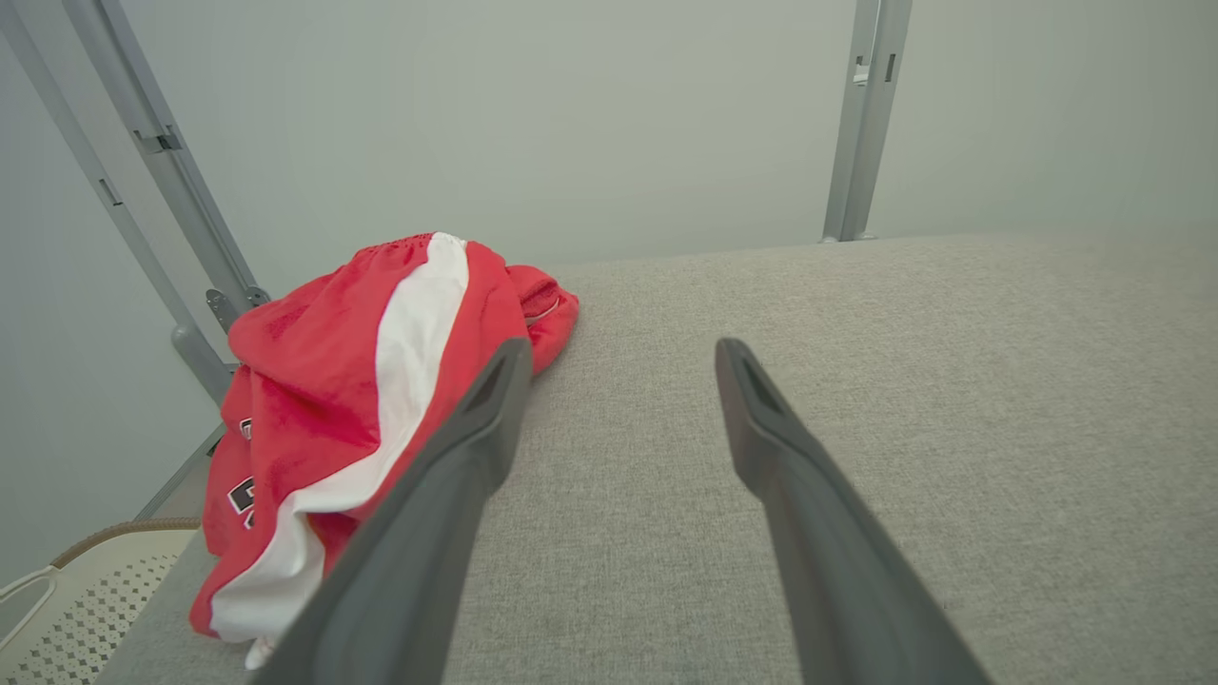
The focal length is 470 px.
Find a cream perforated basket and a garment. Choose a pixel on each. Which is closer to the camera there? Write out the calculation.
Cream perforated basket: pixel (103, 577), depth ≈ 47.5 cm
Garment: pixel (365, 350), depth ≈ 21.4 cm
Compare the depths: 21.4 < 47.5
Closer to the camera: garment
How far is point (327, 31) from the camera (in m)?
0.597
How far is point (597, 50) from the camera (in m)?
0.616
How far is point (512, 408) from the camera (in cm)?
8.8
